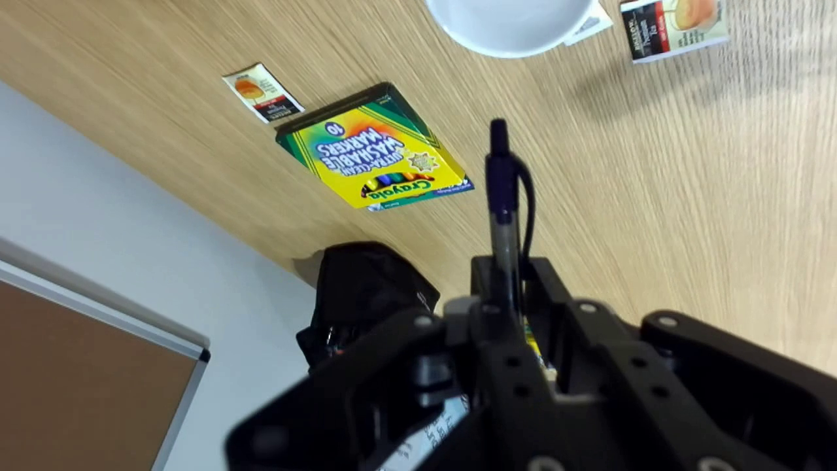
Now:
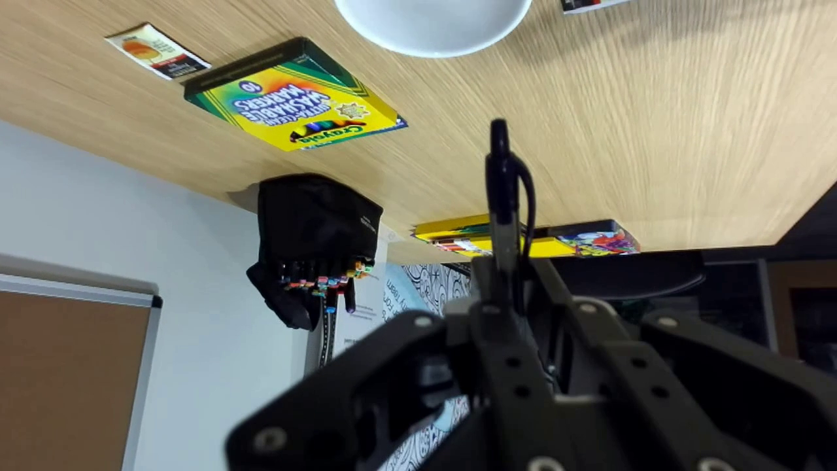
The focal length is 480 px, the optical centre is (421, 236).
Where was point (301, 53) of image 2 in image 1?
[384, 94]
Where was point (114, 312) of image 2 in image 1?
[163, 356]
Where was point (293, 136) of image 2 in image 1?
[364, 190]
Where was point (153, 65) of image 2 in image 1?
[255, 106]
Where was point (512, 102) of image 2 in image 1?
[580, 166]
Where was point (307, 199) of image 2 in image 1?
[367, 265]
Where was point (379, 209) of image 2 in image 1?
[436, 294]
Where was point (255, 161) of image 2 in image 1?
[324, 222]
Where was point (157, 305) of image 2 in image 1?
[204, 358]
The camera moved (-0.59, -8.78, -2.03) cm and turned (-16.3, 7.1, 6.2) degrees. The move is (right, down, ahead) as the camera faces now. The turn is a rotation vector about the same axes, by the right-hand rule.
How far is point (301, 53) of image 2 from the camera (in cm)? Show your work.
In image 1: (384, 94)
Lens distortion: small
Without the rotation = (384, 94) rotated by (16.3, -7.1, -6.2) degrees = (287, -69)
Parallax in y = -69 - 53 = -122 px
Pixels from centre = -69 - 236 = -305 px
Depth = (focal length * move down - pixels from centre * move ahead) / parallax = (480 * (-8.78) - (-305) * (-2.03)) / (-122) = (-4214.4 - 619.15) / (-122) = -4833.55 / (-122) = 39.6 cm
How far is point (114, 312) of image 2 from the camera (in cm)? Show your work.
In image 1: (163, 356)
Lens distortion: small
Without the rotation = (163, 356) rotated by (16.3, -7.1, -6.2) degrees = (101, 252)
Parallax in y = 252 - 312 = -60 px
Pixels from centre = 252 - 236 = 16 px
Depth = (focal length * move down - pixels from centre * move ahead) / parallax = (480 * (-8.78) - 16 * (-2.03)) / (-60) = (-4214.4 - (-32.48)) / (-60) = -4181.92 / (-60) = 69.7 cm
